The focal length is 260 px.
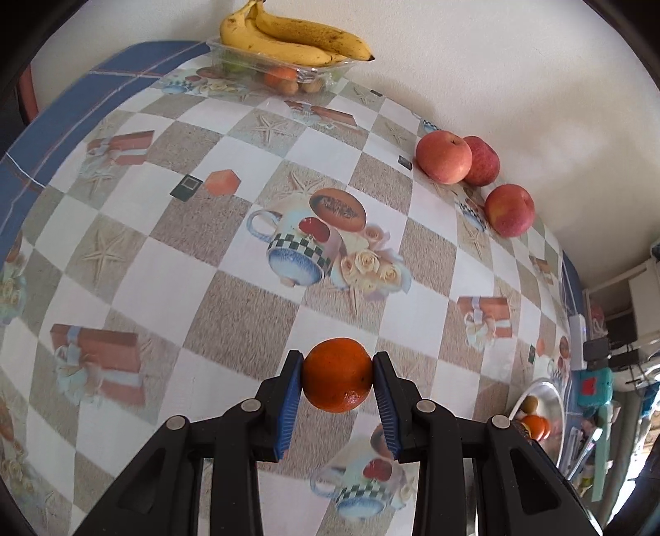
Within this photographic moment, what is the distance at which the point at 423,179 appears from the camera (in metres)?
0.29

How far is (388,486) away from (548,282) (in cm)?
44.3

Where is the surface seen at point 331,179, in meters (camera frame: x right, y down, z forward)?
(0.001, -0.084, 0.232)

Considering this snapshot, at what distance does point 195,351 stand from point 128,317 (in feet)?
0.19

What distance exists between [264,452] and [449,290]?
227 millimetres

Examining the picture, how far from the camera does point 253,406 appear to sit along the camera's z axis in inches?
2.69

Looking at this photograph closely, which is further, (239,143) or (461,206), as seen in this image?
(461,206)

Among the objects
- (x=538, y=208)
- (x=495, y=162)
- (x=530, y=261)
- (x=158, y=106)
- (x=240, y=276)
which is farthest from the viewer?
(x=538, y=208)

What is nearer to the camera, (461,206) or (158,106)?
(158,106)

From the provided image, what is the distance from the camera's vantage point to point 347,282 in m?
0.20

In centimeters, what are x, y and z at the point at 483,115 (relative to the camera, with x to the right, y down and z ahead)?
(25.5, -26.6, 31.7)

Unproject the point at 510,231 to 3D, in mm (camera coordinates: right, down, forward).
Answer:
(251, -57, 289)

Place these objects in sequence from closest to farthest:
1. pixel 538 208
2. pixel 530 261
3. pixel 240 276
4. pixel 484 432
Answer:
pixel 484 432
pixel 240 276
pixel 530 261
pixel 538 208

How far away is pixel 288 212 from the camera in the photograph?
0.21 metres

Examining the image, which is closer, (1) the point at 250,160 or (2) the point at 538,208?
(1) the point at 250,160

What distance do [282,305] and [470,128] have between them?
1.401ft

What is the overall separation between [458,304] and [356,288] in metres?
0.11

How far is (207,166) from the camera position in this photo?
0.20m

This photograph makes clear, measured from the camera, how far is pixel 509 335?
0.25m

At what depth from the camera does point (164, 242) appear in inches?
6.44

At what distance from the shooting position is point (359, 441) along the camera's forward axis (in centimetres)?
15.6

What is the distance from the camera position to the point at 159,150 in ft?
0.61

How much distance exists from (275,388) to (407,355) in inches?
5.79
